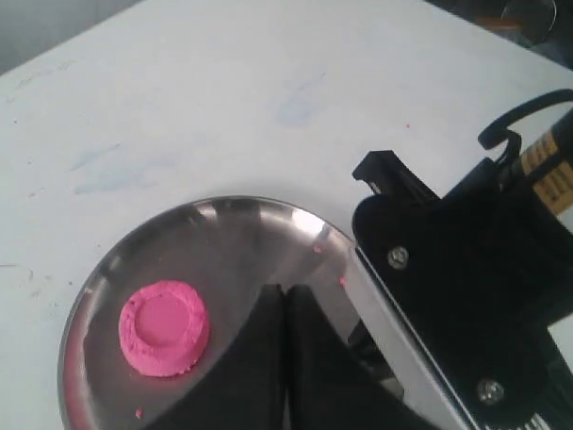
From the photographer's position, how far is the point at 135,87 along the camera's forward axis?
1.783 feet

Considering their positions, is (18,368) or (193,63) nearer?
(18,368)

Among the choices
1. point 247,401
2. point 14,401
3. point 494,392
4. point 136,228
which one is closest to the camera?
point 247,401

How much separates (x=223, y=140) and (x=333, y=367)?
447 mm

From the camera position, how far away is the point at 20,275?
1.299 feet

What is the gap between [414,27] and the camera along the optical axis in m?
0.669

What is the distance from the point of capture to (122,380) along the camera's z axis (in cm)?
35.6

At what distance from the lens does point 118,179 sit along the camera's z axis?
1.520ft

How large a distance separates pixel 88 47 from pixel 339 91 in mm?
321

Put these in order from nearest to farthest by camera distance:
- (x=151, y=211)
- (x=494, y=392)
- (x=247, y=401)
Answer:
(x=247, y=401) < (x=494, y=392) < (x=151, y=211)

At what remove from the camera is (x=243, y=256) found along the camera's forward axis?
42.5cm

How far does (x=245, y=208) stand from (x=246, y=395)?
37.6cm

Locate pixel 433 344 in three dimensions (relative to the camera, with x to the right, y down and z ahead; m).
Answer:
(0.047, 0.041, 0.151)

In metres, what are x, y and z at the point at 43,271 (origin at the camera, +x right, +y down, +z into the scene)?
(-0.207, 0.048, 0.400)

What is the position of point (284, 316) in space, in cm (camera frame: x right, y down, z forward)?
(-0.1, 2.1, 9.8)

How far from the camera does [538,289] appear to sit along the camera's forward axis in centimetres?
15.1

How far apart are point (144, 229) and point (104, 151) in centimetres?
12.1

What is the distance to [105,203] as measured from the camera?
1.462 feet

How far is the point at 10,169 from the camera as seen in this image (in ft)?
1.505

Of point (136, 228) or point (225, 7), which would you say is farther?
point (225, 7)

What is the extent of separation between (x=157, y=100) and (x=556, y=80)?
0.517m

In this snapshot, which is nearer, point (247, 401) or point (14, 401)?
point (247, 401)

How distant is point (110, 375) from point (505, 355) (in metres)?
0.298
